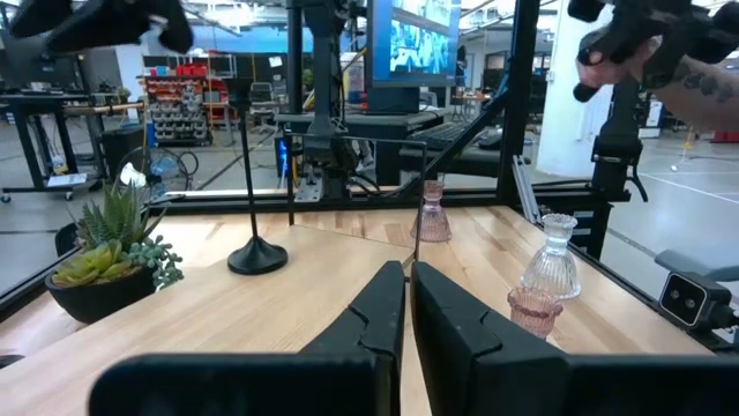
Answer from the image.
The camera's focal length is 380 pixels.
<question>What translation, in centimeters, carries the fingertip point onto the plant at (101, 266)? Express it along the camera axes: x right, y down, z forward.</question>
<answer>(-29.8, 3.9, 28.3)</answer>
